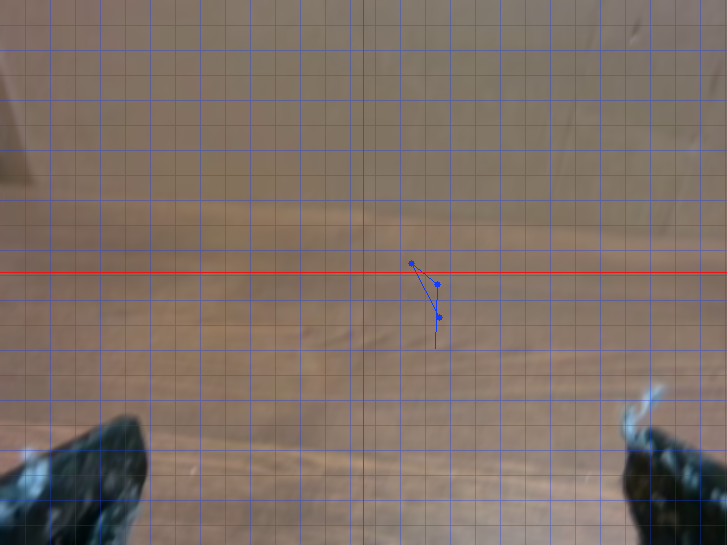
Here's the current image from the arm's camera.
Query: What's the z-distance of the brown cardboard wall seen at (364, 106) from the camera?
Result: 57.3 centimeters
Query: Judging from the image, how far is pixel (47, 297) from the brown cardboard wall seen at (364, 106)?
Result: 37.4 centimeters
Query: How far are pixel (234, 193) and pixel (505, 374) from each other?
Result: 43.1 centimeters
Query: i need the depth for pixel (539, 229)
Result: 59.8 centimeters
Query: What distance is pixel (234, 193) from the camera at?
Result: 64.7 centimeters
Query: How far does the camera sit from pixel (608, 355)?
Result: 38.7 centimeters
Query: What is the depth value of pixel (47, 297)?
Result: 44.9 centimeters
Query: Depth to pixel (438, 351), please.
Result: 38.8 centimeters
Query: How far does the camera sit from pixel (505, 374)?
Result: 36.6 centimeters
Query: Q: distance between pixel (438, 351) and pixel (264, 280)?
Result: 18.6 centimeters
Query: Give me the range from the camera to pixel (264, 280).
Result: 47.8 centimeters
